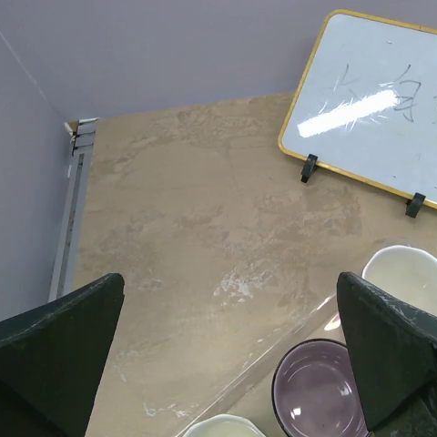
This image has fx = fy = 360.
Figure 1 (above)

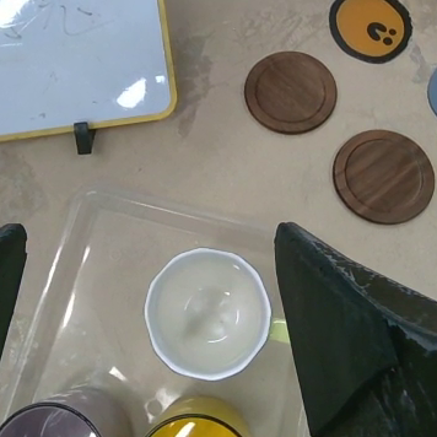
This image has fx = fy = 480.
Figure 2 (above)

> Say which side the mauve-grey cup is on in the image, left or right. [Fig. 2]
left
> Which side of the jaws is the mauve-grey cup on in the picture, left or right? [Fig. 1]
right
